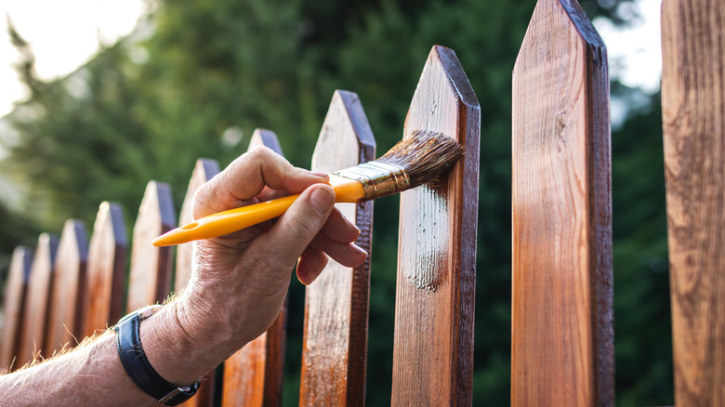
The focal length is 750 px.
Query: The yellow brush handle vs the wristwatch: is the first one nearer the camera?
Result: Yes
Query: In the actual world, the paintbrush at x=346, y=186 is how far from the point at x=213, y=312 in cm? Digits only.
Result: 13.2
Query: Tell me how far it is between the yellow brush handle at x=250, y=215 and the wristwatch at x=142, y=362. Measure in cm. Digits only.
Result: 15.8
